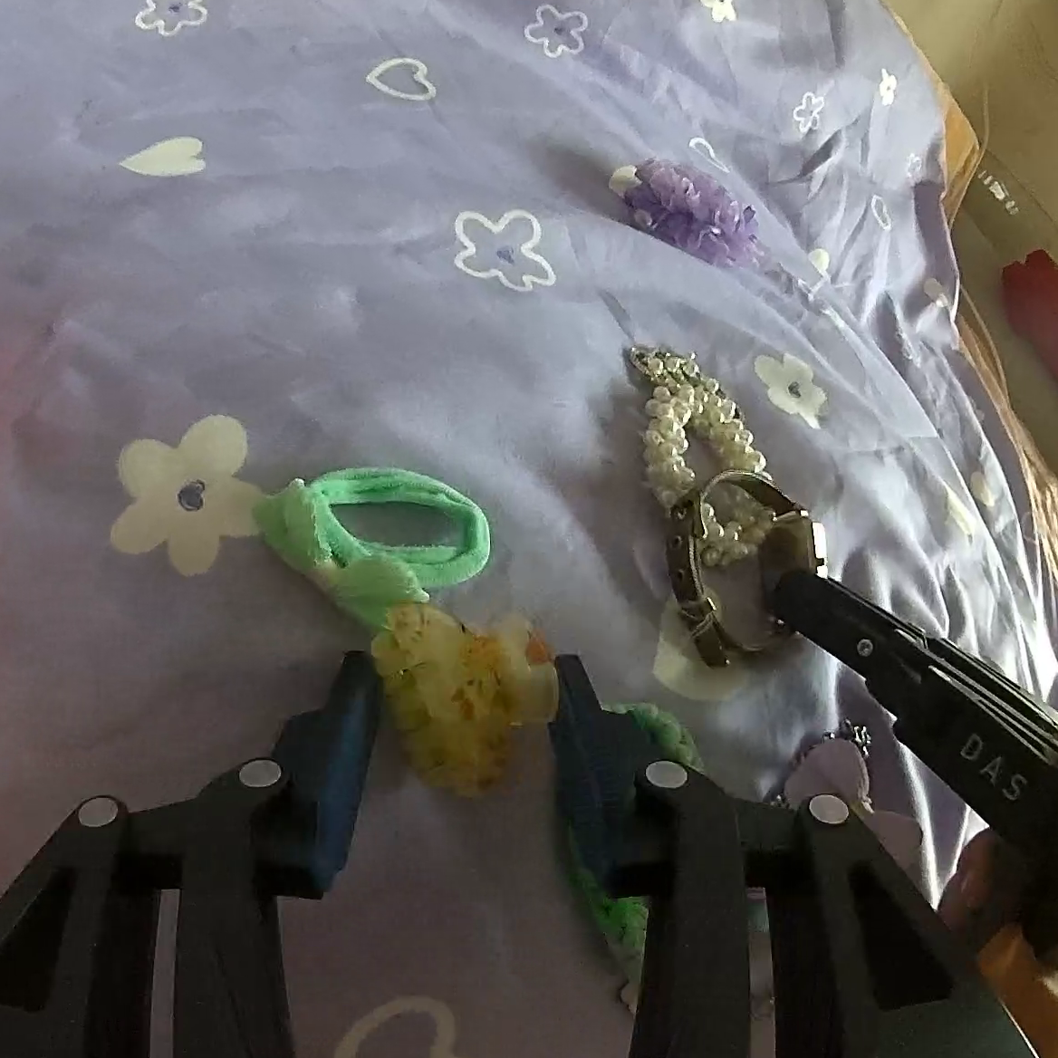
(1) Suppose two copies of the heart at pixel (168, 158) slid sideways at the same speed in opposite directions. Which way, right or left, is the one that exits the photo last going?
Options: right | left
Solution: right
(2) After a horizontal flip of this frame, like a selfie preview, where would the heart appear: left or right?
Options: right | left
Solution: right
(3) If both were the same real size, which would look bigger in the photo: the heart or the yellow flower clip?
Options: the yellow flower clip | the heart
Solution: the yellow flower clip
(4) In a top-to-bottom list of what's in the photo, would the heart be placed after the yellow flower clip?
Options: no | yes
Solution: no
